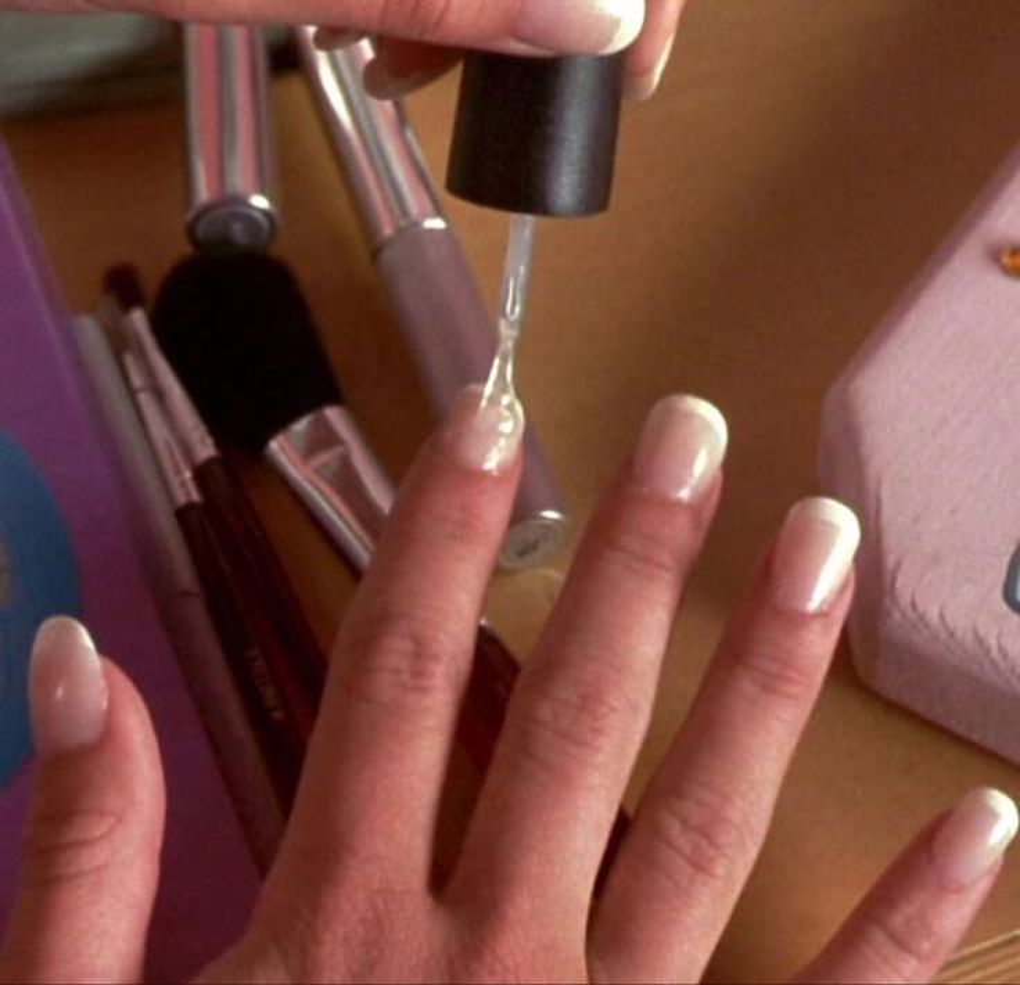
Query: How wide do my fingers need to spread to hold the lip brush at (226, 509)?
Result: 0.3 inches.
Query: Give me the width of the silver tube at (426, 269), please.
Result: 0.5 inches.
Query: How wide must the gripper open to fit around the black bottle cap?
Result: 0.9 inches.
Query: the depth at the lip brush at (226, 509)?
Result: 17.3 inches.
